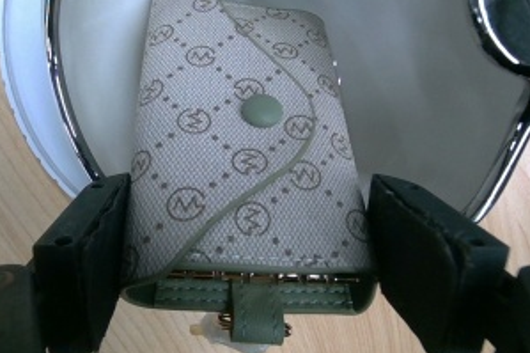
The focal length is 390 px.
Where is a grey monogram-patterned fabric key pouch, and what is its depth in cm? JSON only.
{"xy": [247, 251], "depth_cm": 7.8}
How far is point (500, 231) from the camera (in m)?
0.271
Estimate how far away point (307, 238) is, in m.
0.080
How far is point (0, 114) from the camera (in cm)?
15.1
